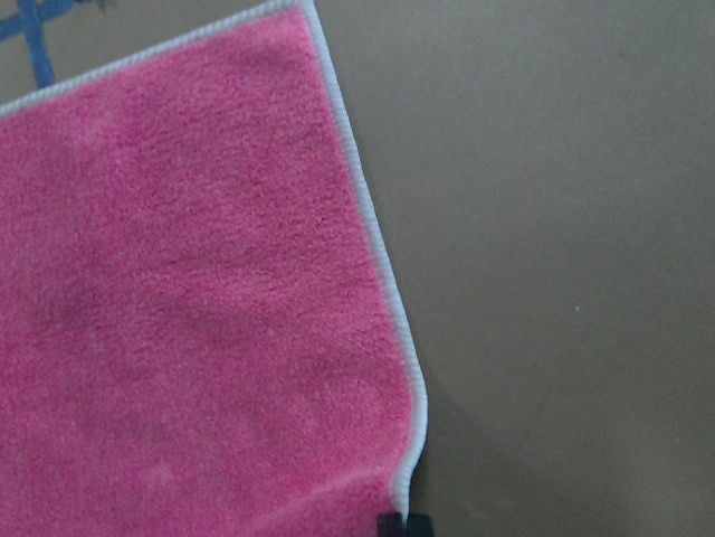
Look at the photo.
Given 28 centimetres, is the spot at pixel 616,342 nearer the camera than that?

Yes

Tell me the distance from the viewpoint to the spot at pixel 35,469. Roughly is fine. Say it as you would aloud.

Twenty-three centimetres

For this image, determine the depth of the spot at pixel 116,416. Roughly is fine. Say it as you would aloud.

Twenty-two centimetres

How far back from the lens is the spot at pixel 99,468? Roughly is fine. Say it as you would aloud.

Twenty-two centimetres

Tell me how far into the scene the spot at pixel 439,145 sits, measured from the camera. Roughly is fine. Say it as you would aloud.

Twenty-one centimetres

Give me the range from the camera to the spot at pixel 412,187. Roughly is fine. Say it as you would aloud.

Twenty-one centimetres

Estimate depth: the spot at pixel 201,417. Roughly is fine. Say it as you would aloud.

Twenty-two centimetres

